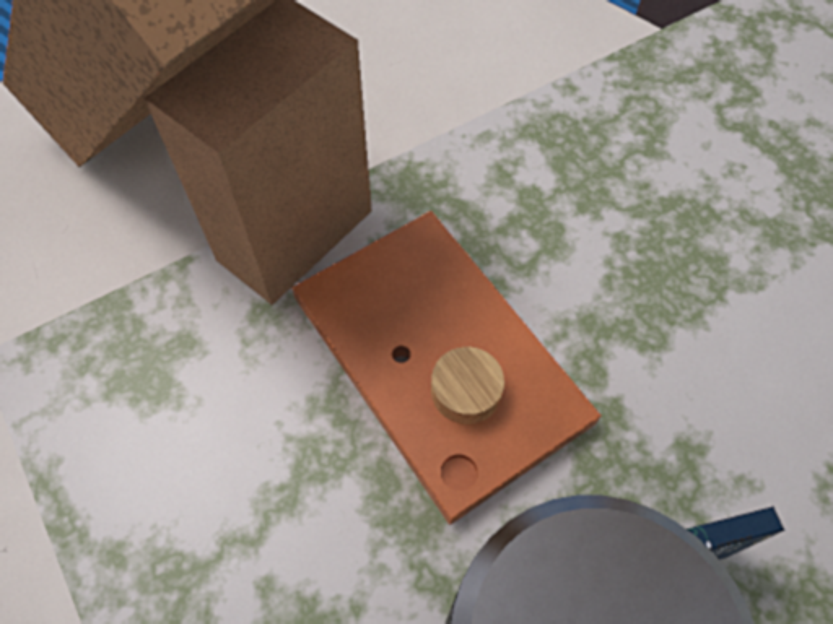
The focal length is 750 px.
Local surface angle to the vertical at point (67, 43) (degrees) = 0
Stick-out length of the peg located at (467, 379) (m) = 0.012
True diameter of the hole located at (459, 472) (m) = 0.014
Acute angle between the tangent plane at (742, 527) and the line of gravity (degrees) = 90
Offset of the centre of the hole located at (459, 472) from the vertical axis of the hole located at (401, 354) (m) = 0.054
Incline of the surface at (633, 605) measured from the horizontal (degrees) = 0
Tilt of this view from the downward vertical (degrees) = 28
